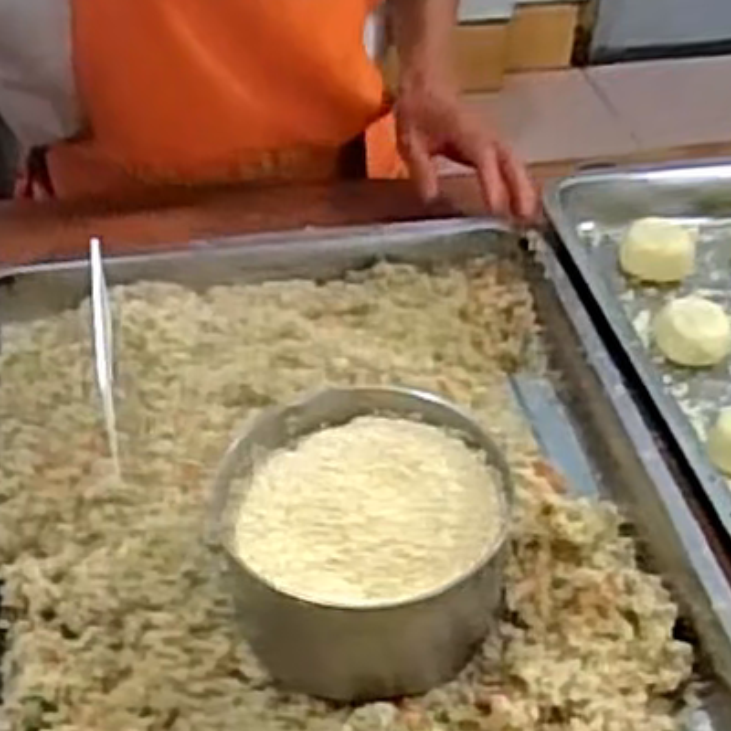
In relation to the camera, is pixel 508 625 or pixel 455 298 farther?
pixel 455 298

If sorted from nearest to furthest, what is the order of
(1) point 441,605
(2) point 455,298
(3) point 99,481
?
(1) point 441,605 → (3) point 99,481 → (2) point 455,298

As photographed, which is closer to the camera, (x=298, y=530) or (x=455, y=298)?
(x=298, y=530)

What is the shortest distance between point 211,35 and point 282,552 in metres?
0.453

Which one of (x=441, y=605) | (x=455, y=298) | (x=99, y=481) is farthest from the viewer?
(x=455, y=298)

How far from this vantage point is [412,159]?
3.182 feet

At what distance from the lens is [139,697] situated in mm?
611

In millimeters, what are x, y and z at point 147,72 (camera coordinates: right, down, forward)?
(-154, -204, 950)

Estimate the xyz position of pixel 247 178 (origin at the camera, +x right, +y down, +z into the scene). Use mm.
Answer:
(-93, -145, 1054)

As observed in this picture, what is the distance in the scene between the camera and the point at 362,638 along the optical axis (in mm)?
592

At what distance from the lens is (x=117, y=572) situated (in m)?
0.642

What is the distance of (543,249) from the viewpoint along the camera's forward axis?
89.6 centimetres

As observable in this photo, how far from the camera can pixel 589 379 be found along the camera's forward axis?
31.96 inches

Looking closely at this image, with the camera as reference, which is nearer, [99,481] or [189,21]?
[99,481]

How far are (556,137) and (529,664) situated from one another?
2.393 m

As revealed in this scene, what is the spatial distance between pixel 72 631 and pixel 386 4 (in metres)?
0.619

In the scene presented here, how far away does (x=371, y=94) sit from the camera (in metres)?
1.001

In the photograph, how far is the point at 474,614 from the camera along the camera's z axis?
0.605m

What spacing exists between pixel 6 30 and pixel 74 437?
0.326 metres

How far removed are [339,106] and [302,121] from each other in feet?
0.100

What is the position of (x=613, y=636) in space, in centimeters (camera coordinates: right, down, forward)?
(12.7, 13.9, 64.9)

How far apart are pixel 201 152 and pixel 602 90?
1.902 m

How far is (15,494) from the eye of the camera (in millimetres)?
705
